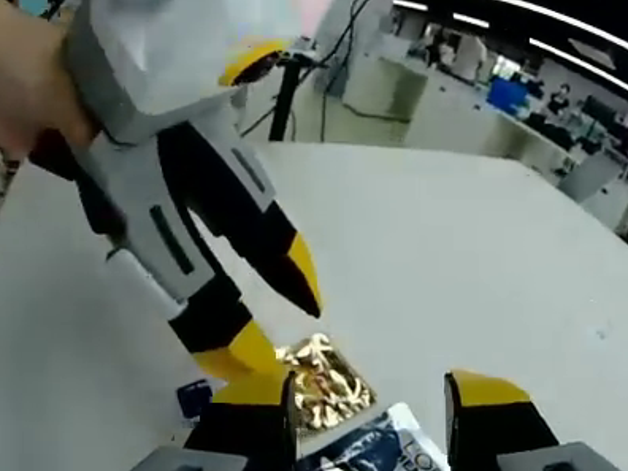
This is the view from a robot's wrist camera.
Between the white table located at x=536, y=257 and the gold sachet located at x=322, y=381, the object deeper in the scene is the white table.
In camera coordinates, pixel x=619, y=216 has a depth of 143 cm.
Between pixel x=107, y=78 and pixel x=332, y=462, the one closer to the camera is pixel x=107, y=78.
